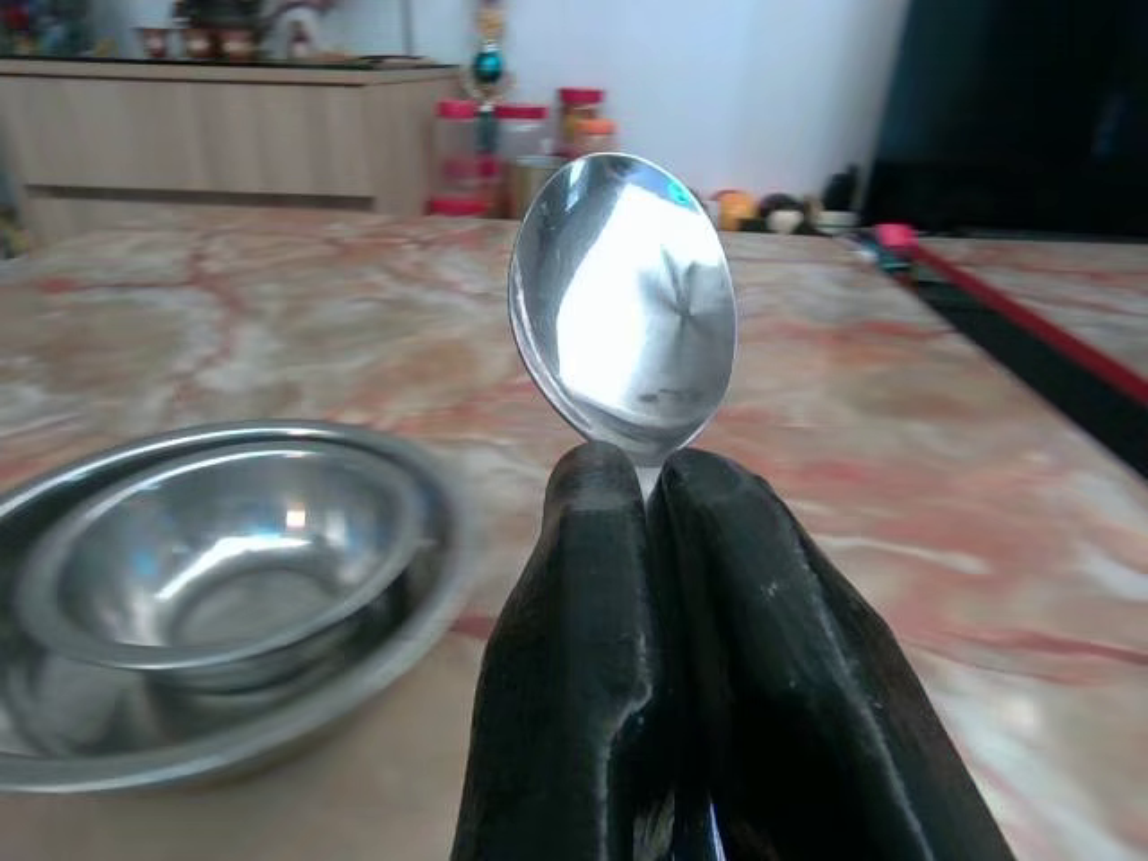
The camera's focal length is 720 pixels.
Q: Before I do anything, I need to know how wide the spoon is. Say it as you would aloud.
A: two inches
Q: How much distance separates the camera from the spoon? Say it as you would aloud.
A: five inches
